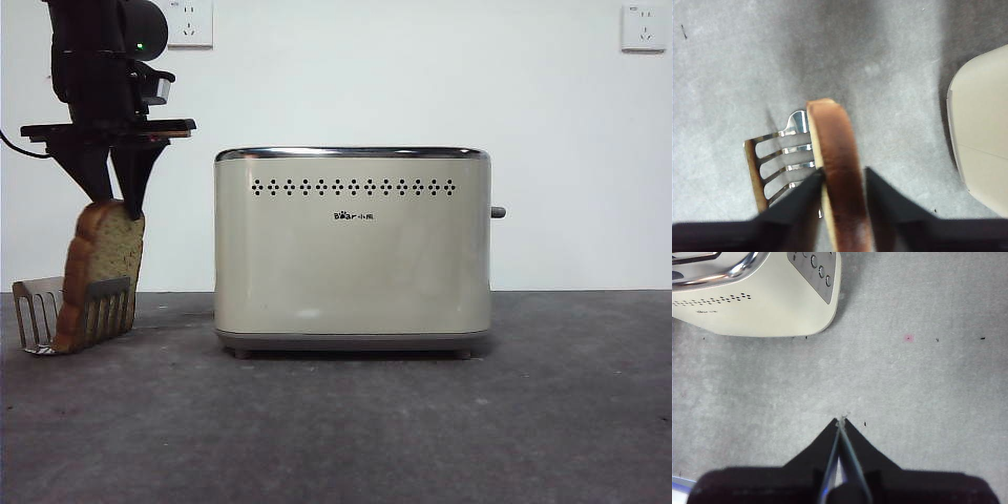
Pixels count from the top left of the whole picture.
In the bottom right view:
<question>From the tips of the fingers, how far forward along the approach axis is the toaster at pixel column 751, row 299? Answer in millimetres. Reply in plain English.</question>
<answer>143 millimetres or so.</answer>
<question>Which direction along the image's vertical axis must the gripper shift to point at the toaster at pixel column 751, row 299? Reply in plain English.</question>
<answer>I'd say up.</answer>
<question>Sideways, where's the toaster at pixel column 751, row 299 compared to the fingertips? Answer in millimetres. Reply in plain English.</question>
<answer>That's 95 millimetres to the left.</answer>
